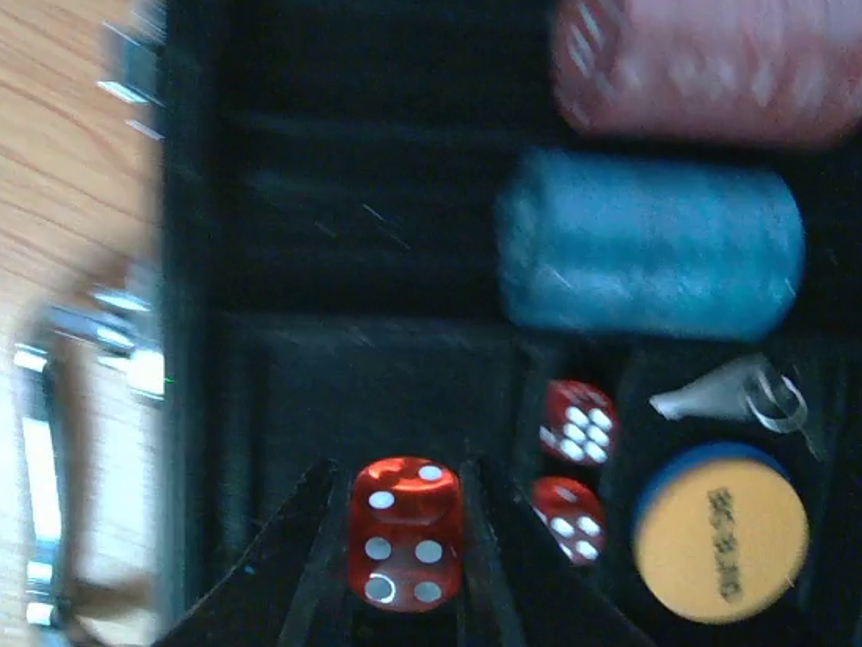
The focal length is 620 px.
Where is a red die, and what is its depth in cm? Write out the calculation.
Position in the image: (405, 512)
Endpoints: (405, 457), (405, 611)
Size in pixels = 611 - 457 = 154 px
True size: about 2.1 cm
Distance = focal length * true size / size in pixels = 620 * 2.1 / 154 = 8.5 cm
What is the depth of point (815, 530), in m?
0.182
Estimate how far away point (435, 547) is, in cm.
8.8
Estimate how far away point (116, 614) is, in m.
0.175
